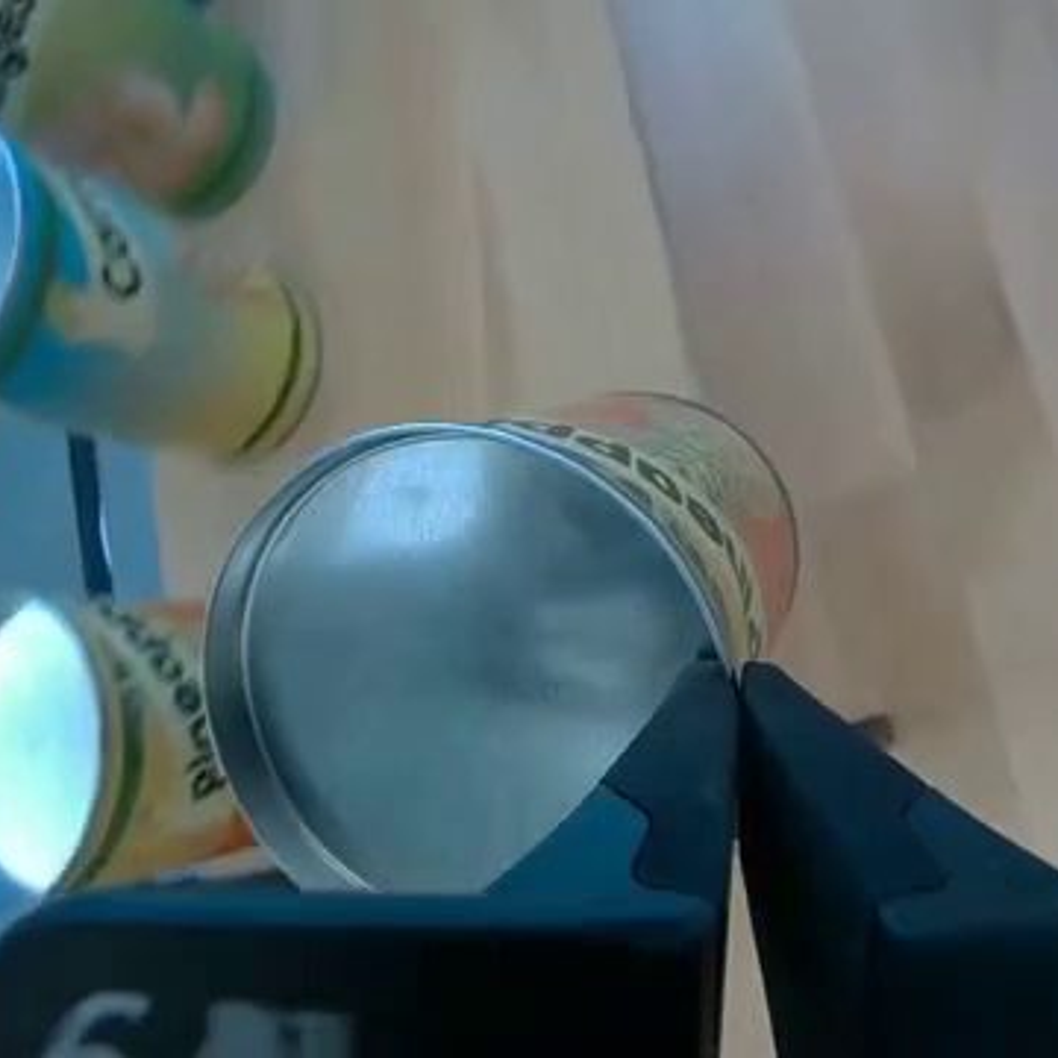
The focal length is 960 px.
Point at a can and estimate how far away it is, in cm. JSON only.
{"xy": [30, 304], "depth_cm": 21.8}
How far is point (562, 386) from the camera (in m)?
0.266
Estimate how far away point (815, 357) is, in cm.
38.8
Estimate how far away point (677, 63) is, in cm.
42.7
